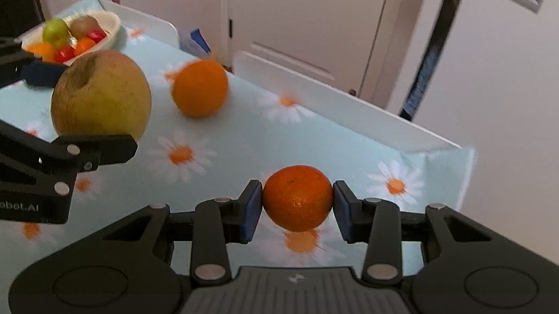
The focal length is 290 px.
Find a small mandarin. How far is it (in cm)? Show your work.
Position in the image: (297, 197)
Edges: (297, 165), (297, 232)
Apparent size = 232 - 165 = 67 px
Physical size ≈ 3.2 cm
Distance = focal length × physical size / apparent size = 290 × 3.2 / 67 = 13.9 cm
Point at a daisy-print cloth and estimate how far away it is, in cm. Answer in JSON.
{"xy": [232, 151], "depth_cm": 26.8}
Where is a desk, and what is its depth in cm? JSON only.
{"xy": [440, 175], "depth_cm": 22.9}
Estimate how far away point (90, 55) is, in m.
0.147
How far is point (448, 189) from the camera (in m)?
0.207
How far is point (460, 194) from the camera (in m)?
0.189
